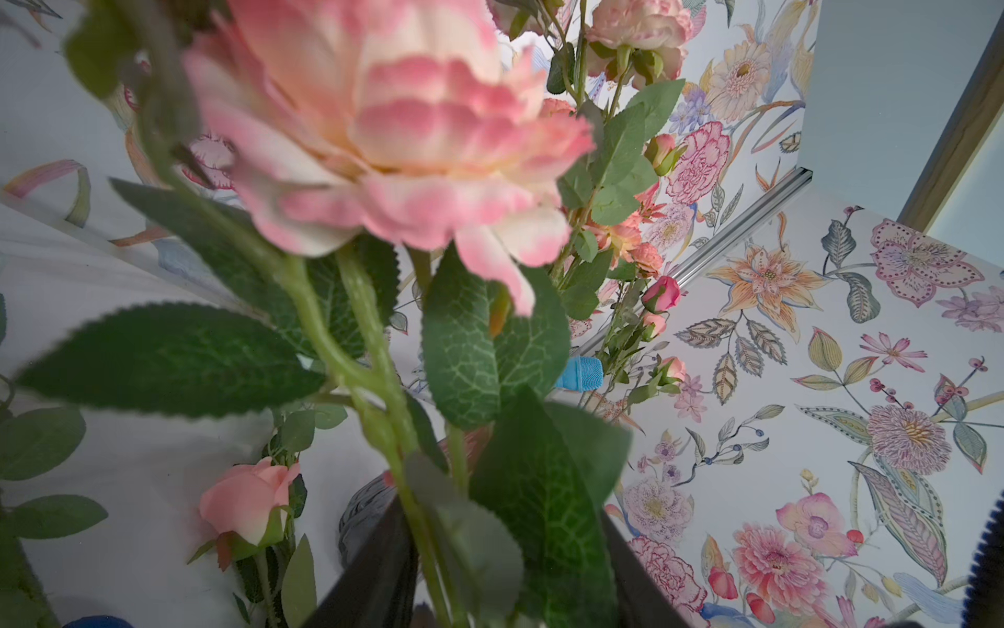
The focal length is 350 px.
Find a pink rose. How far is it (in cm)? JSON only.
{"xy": [238, 502], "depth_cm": 23.2}
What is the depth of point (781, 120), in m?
0.70
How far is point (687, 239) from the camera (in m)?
0.81
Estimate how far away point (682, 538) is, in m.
0.65
